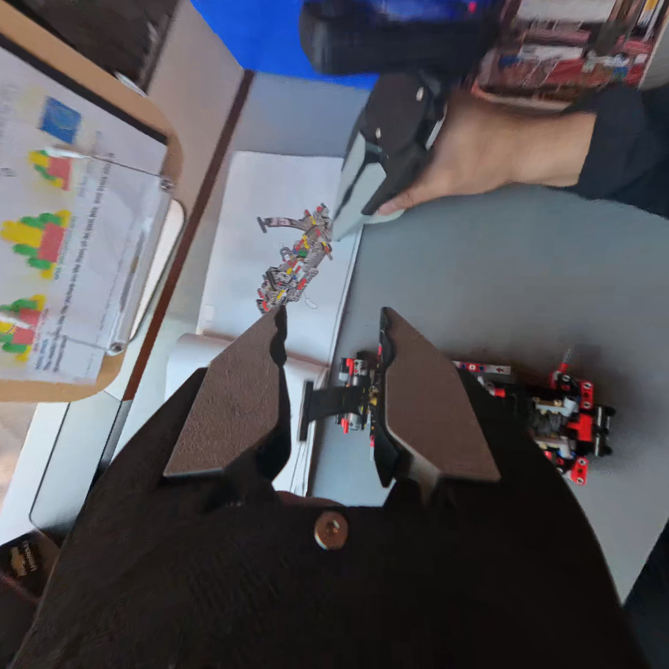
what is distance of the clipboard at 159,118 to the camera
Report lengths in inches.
12.2
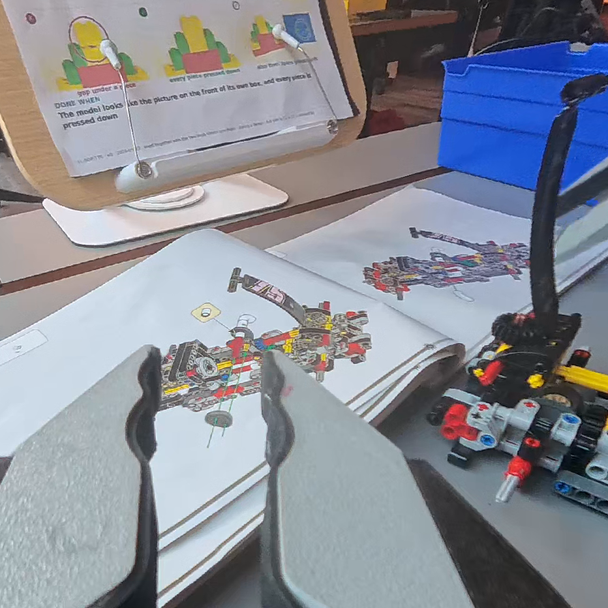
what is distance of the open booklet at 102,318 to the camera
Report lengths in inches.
12.3
